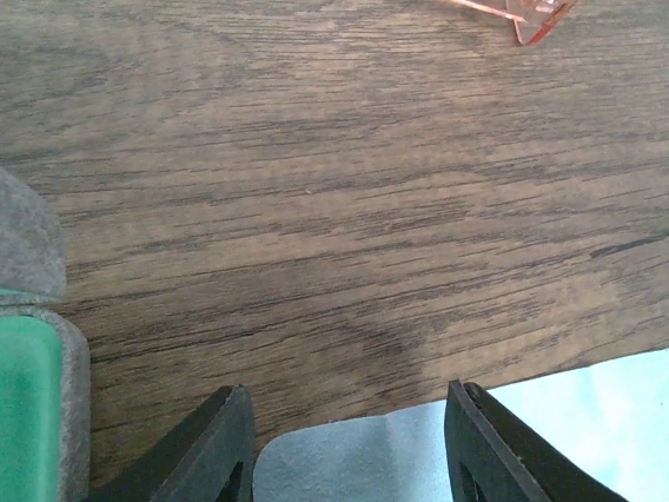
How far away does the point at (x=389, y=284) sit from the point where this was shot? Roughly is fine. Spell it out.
twelve centimetres
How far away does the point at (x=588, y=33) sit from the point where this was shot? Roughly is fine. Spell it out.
sixteen centimetres
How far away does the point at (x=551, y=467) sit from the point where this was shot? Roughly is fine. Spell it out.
six centimetres
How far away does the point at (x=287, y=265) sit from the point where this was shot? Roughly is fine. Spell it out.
eleven centimetres
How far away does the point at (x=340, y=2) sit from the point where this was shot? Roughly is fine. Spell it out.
fourteen centimetres
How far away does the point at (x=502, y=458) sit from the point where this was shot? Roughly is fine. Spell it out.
six centimetres
